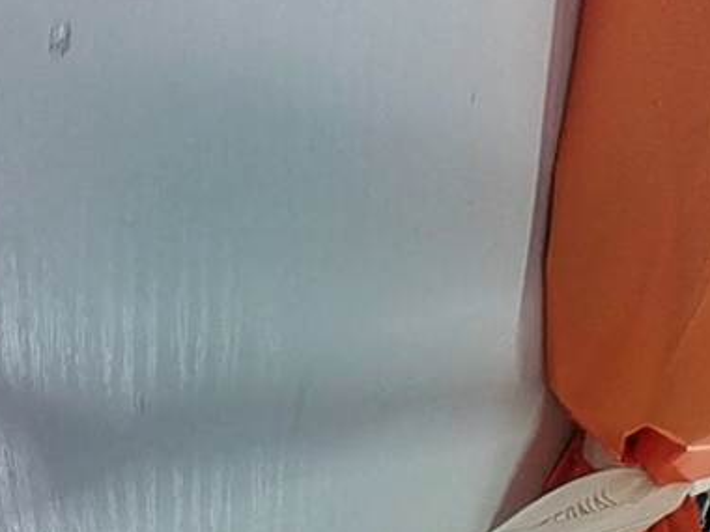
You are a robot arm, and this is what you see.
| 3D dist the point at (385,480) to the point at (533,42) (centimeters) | 13.6 |
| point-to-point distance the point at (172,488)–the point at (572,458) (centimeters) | 20.1 |
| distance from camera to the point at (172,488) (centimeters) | 11.5 |
